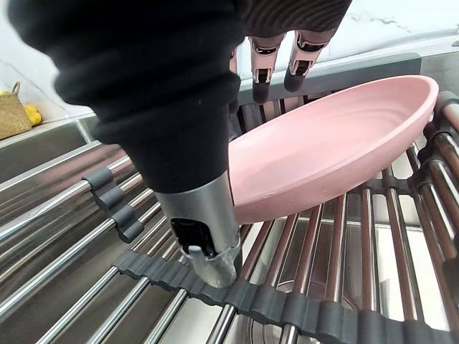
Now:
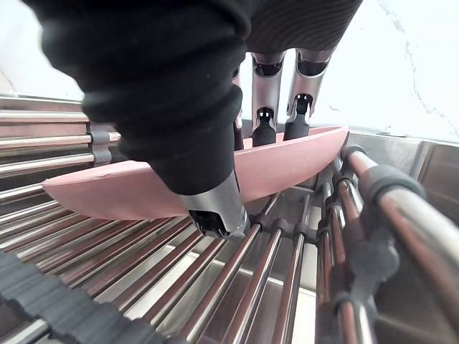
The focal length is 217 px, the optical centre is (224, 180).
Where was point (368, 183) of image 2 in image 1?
moved
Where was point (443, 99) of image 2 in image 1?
out of view
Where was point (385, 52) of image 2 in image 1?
out of view
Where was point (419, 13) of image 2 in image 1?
out of view
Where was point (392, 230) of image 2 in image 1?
on the gripper
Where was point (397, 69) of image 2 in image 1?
out of view
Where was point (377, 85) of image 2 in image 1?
out of view
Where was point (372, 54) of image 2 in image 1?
out of view
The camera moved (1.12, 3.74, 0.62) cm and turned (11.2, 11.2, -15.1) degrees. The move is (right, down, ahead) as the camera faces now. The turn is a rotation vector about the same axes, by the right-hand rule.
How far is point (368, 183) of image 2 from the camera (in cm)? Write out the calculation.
Match in image 1: it moved, so can't triangulate
Depth: about 6.8 cm
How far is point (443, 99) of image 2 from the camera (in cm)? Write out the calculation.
Match in image 1: out of view, so can't triangulate
Depth: about 30.5 cm
